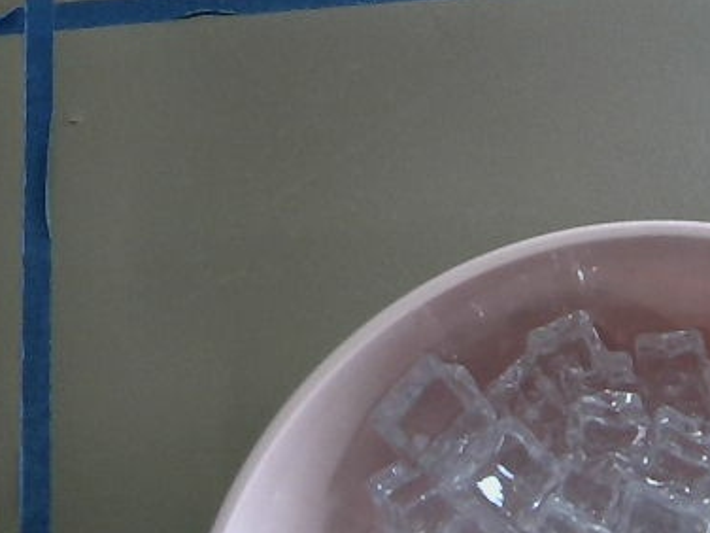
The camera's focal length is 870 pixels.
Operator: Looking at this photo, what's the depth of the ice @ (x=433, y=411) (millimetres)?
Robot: approximately 239 millimetres
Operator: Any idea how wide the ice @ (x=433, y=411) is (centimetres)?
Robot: approximately 2.8 centimetres
